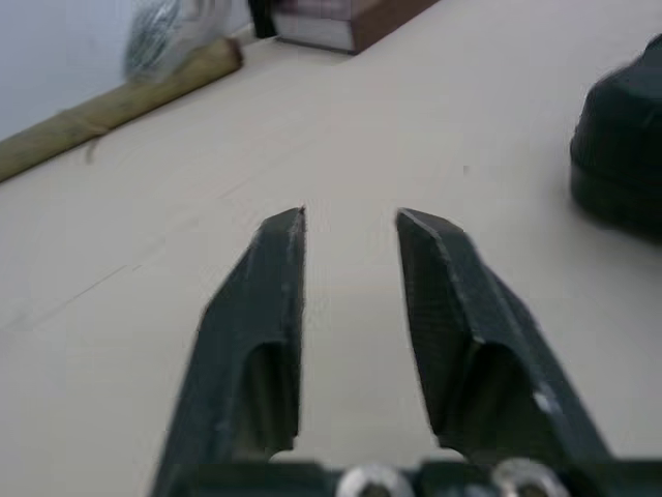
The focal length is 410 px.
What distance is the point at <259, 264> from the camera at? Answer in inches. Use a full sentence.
In this image, the depth of the point at <259, 264> is roughly 2.7in.
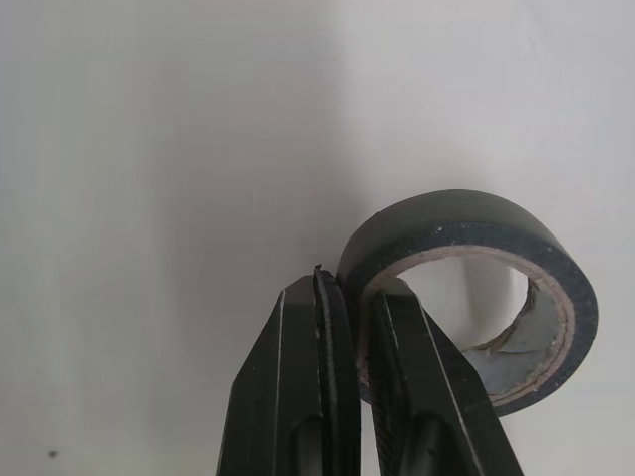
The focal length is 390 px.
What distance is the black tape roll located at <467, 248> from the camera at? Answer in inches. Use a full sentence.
In this image, the depth of the black tape roll located at <467, 248> is roughly 2.9in.
